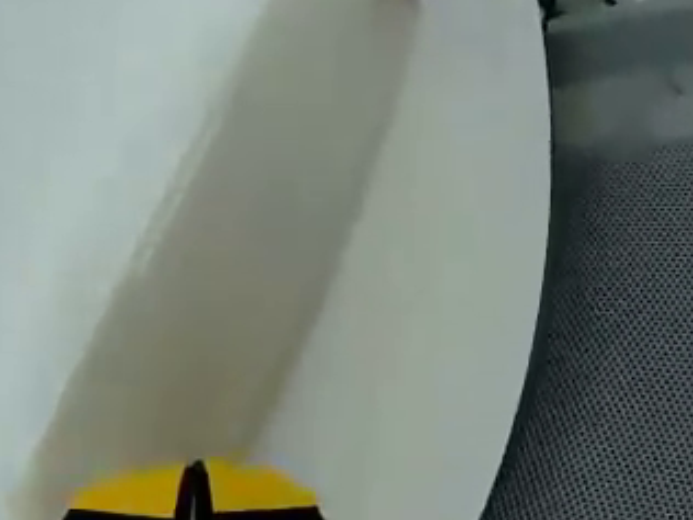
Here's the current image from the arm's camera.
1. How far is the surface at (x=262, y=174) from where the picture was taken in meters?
Roughly 0.161 m
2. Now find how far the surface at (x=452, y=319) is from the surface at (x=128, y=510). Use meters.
Roughly 0.151 m
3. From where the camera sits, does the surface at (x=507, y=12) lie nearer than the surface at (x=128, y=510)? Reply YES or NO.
NO
